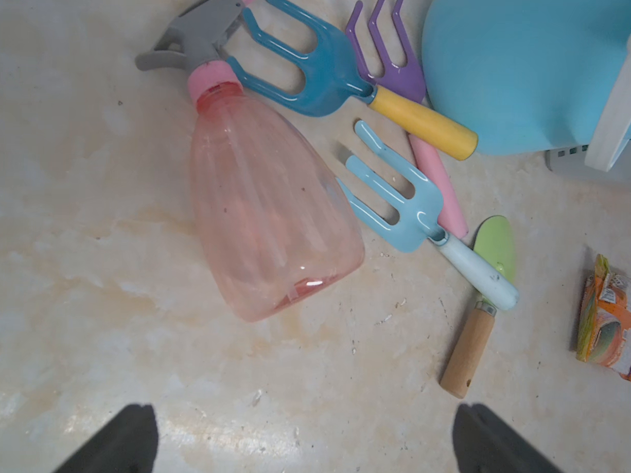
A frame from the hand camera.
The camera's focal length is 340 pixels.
Prompt: How far ahead along the tool axis is the pink spray bottle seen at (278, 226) from the TCP? Report lengths in m. Round it. Tell me briefly.
Response: Approximately 0.08 m.

Prompt: Report the pink spray bottle's offset above or below the gripper's aim line in the gripper's frame. Report lengths in m. Round it. Tell me briefly.
Response: Go 0.01 m up.

